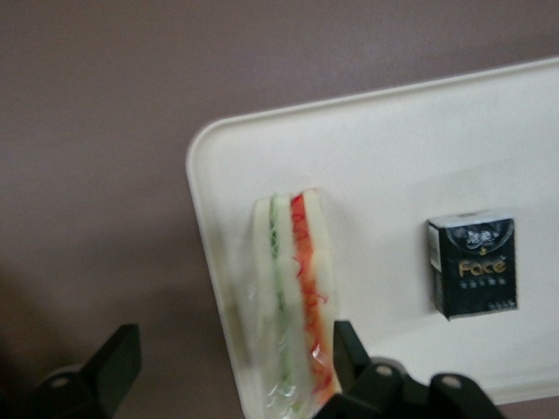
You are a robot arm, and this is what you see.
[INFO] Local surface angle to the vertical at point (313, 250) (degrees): 40 deg
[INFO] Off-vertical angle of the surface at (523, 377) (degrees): 89 deg
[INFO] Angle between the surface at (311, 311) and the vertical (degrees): 59 deg
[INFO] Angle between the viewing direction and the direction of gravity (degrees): 10 deg
